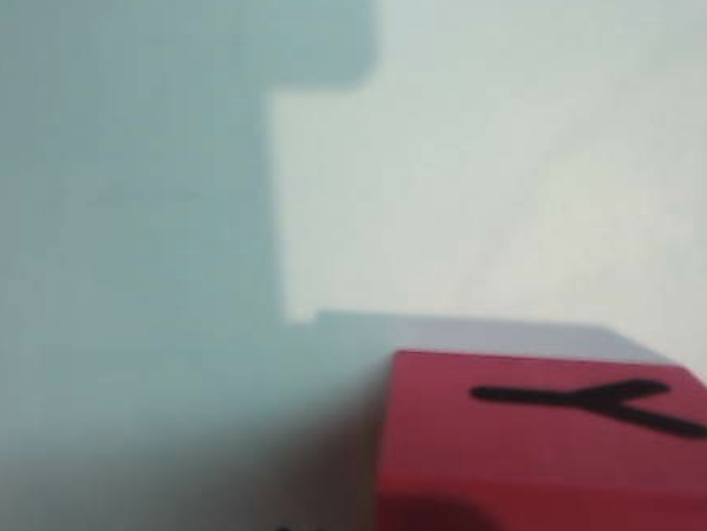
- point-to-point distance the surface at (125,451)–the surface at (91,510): 0.6 inches
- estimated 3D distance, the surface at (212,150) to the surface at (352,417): 2.2 inches
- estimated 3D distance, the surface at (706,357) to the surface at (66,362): 4.6 inches
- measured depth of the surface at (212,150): 5.2 inches
